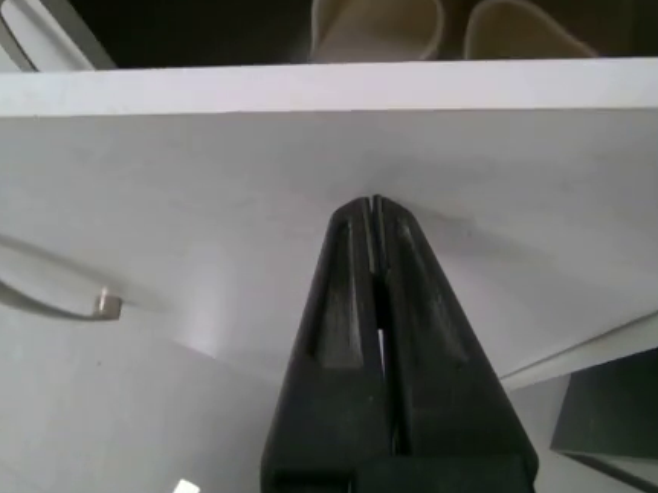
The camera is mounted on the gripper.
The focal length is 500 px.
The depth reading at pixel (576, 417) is 76.7 centimeters.
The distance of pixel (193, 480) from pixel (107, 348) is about 29.9 centimeters.
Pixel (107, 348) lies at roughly 97.2 centimeters from the camera.
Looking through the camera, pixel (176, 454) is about 90.3 centimeters away.
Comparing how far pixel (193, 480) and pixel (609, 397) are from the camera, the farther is pixel (193, 480).
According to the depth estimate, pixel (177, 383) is 93.5 centimeters from the camera.
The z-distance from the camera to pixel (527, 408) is 86.1 centimeters.
